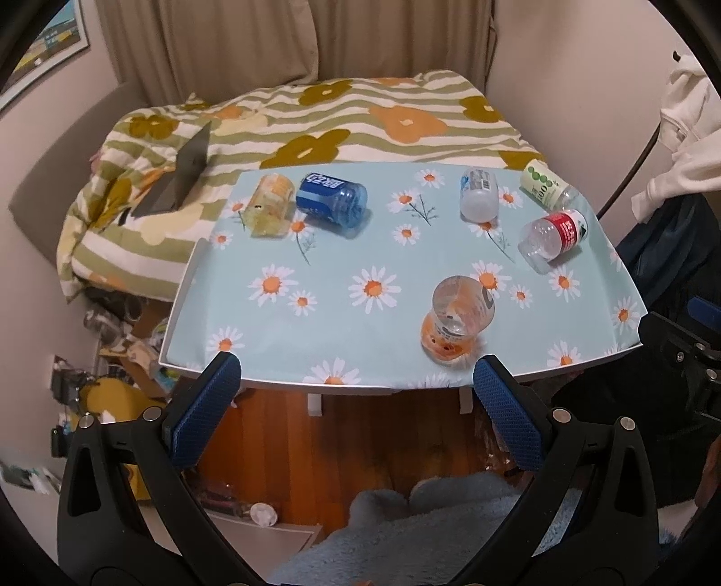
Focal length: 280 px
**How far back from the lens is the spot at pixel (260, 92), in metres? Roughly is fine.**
About 1.17 metres.

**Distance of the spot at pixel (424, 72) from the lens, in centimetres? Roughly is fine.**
About 129 centimetres.

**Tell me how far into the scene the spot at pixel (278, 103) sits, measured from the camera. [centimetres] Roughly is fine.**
About 108 centimetres.

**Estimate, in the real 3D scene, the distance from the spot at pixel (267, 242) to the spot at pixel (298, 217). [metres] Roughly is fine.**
About 0.06 metres.

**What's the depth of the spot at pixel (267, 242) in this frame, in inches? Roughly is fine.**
About 16 inches.

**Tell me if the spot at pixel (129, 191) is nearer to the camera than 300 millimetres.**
No.

